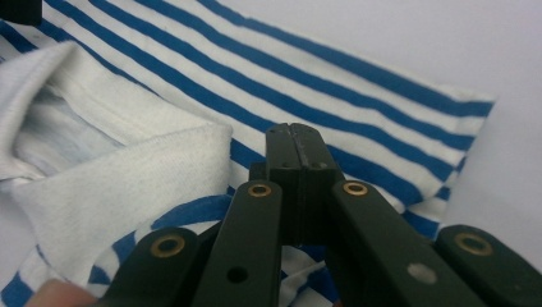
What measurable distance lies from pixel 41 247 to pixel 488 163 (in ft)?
0.584

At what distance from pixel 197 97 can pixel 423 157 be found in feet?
0.375

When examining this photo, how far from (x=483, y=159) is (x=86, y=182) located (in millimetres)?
163

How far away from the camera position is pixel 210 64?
0.159 m

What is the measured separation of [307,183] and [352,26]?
0.128m

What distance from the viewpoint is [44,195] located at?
0.099 m

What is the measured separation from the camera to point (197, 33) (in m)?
0.170

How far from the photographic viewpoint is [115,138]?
0.118 metres

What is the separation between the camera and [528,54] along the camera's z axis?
14.6cm

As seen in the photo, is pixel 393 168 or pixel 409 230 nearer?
pixel 409 230

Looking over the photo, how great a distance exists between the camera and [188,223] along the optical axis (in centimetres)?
9.4

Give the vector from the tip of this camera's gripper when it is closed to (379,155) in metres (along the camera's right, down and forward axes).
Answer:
(0.040, -0.006, 0.011)

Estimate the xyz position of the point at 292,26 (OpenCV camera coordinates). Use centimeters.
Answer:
(1.3, -7.8, 17.0)

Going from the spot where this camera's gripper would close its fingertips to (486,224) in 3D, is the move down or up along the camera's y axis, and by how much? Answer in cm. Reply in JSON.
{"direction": "down", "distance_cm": 2.2}

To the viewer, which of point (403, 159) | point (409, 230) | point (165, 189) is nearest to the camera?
point (409, 230)

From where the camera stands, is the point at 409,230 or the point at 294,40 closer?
the point at 409,230

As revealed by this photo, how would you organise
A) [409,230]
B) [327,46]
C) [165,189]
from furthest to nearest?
[327,46] > [165,189] > [409,230]

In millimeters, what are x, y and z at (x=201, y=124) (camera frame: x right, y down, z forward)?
(-32, -13, 130)

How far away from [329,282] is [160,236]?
0.067m

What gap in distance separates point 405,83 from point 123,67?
0.525 ft

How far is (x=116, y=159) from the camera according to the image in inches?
4.12

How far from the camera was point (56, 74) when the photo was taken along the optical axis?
0.149 m

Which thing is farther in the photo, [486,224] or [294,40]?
[294,40]

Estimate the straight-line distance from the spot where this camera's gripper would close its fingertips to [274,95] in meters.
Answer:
0.049

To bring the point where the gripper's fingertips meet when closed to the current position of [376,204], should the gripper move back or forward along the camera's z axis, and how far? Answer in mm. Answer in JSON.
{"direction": "back", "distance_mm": 44}

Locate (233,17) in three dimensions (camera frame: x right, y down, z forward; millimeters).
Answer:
(-23, -85, 174)

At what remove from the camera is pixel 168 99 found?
15.1cm
